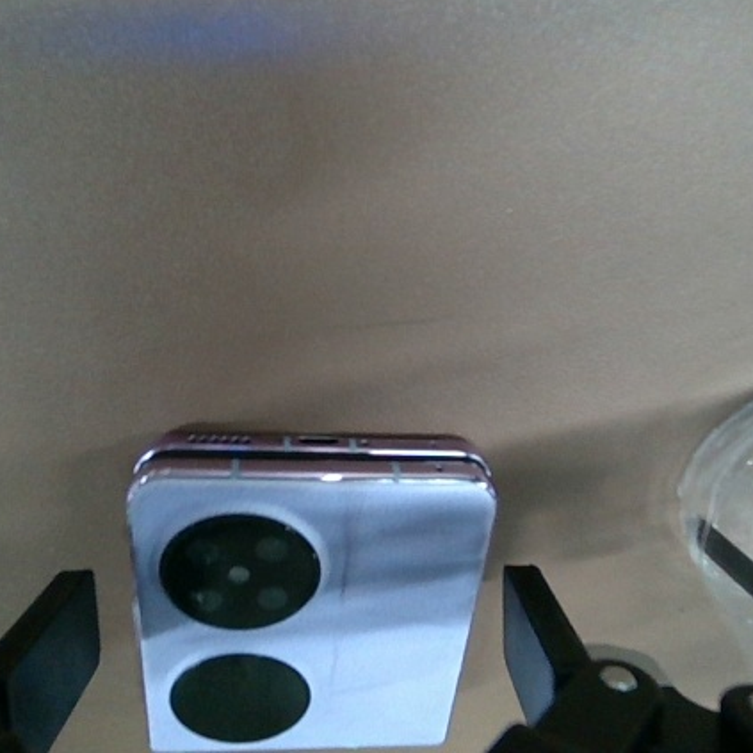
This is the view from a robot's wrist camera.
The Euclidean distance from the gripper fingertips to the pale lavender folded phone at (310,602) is 1 centimeter.
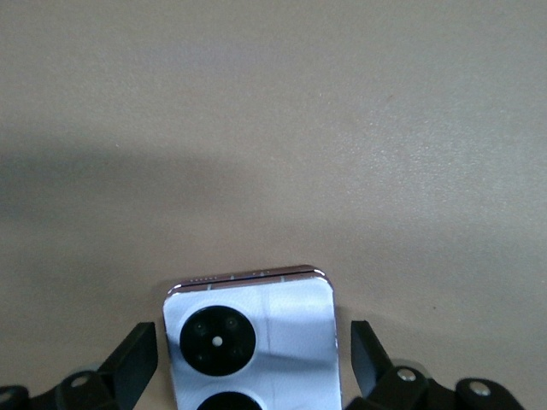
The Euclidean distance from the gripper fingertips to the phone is 2 centimeters.
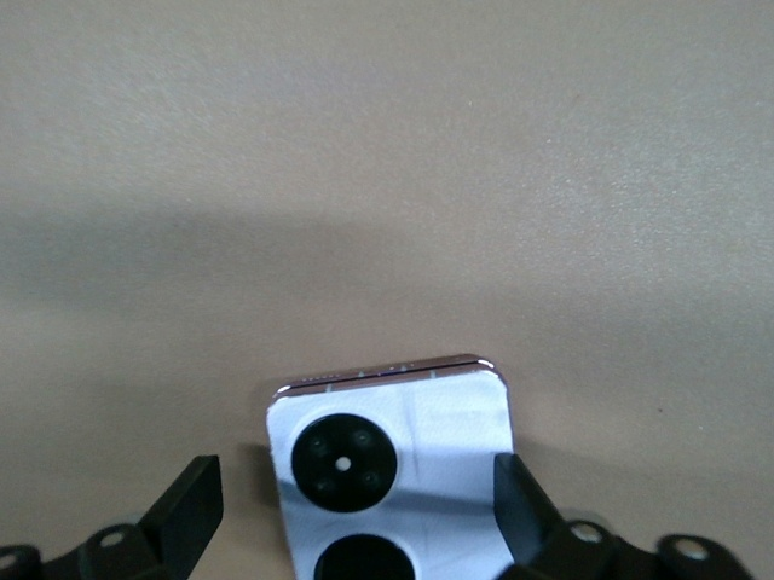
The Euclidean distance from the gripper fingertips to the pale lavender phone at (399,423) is 3 centimeters.
